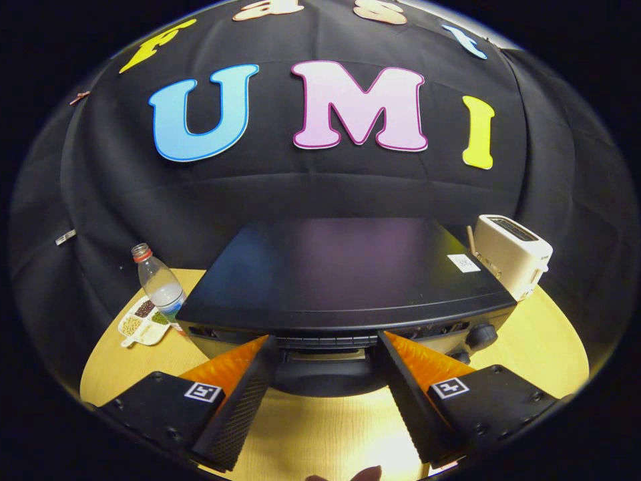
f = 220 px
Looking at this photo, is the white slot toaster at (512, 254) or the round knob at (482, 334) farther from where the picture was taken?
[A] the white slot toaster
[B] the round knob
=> [A] the white slot toaster
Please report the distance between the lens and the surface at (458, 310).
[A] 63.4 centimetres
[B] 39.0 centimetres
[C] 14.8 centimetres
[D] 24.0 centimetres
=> [C] 14.8 centimetres
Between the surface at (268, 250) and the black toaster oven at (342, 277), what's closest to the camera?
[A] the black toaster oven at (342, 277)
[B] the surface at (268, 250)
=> [A] the black toaster oven at (342, 277)
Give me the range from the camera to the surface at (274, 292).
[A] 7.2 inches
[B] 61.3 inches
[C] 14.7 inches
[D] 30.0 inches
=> [A] 7.2 inches
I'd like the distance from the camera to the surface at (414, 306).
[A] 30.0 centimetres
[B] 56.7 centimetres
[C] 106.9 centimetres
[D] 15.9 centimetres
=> [D] 15.9 centimetres
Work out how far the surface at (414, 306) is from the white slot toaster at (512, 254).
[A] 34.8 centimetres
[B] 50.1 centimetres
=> [A] 34.8 centimetres
